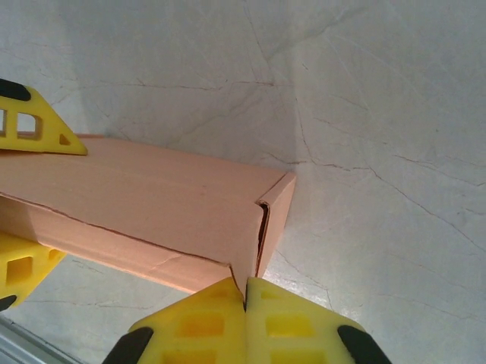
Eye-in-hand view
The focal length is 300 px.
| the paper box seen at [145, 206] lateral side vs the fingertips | Left |
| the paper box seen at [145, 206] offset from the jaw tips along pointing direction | 22 millimeters |
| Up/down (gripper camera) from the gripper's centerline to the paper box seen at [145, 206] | Up |
